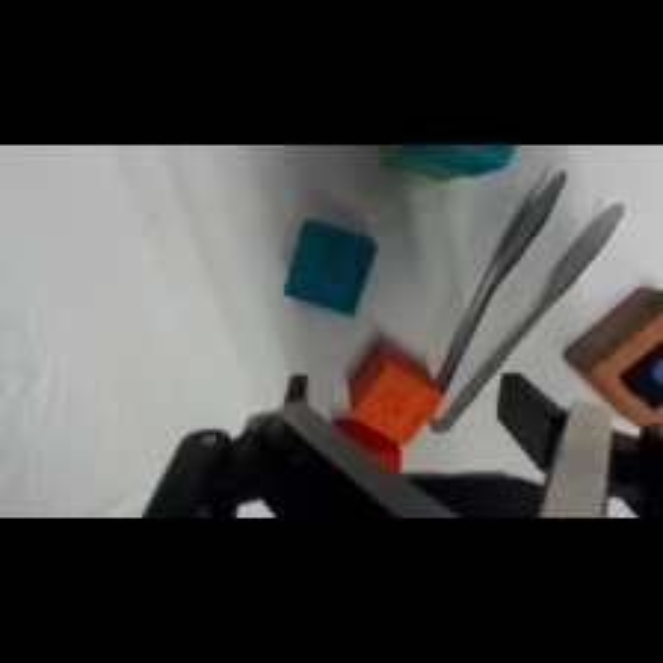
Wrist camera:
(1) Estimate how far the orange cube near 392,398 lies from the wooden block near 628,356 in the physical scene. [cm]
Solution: ~18.9 centimetres
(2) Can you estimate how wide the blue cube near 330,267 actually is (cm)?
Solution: Roughly 5.3 centimetres.
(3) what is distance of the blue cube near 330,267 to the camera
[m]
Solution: Depth: 0.258 metres.
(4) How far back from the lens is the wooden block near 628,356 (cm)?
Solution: Its depth is about 28.2 centimetres.
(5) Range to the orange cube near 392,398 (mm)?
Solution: 288 millimetres, roughly.
